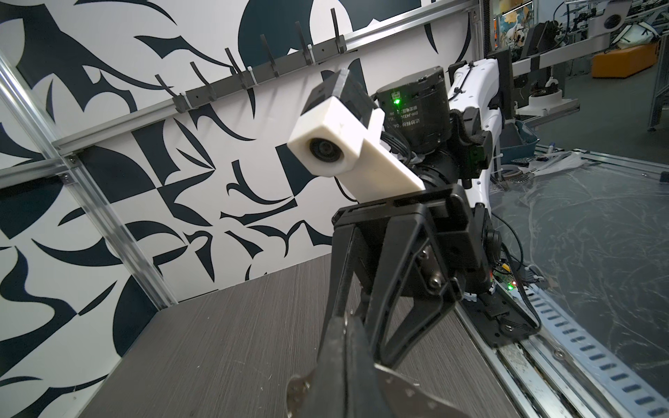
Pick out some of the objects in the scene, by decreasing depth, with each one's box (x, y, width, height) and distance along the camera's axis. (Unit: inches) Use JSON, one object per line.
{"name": "blue plastic bin", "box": [500, 120, 39, 44], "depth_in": 29.9}
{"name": "clear plastic bag", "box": [520, 151, 65, 25], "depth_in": 26.0}
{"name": "black hook rack", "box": [155, 74, 37, 39], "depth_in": 20.6}

